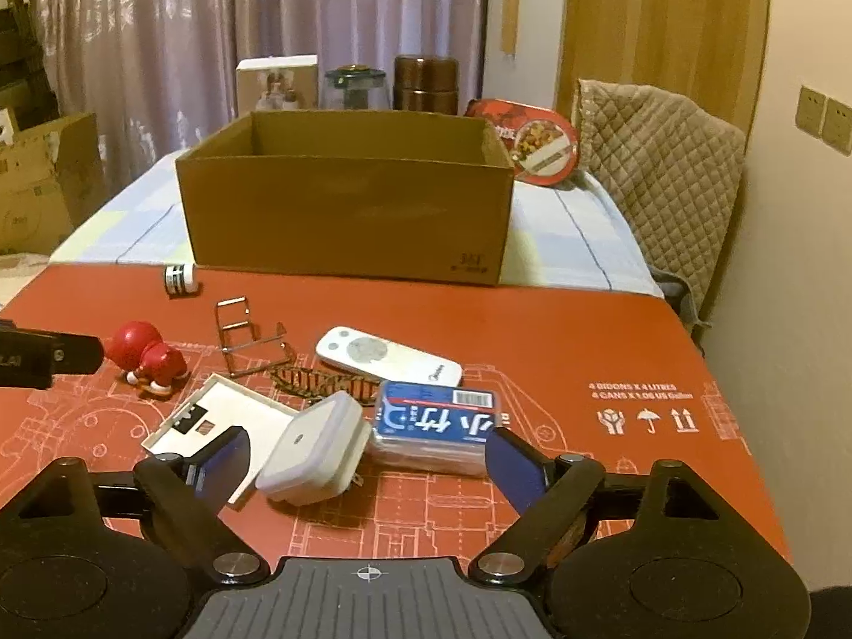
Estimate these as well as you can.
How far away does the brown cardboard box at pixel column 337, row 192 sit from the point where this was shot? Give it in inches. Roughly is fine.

roughly 16 in

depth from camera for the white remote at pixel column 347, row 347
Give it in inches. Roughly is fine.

roughly 14 in

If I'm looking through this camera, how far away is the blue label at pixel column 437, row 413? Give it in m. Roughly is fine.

roughly 0.28 m

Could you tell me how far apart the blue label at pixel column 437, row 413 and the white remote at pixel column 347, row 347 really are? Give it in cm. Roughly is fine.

roughly 10 cm

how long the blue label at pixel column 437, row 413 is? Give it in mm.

roughly 77 mm

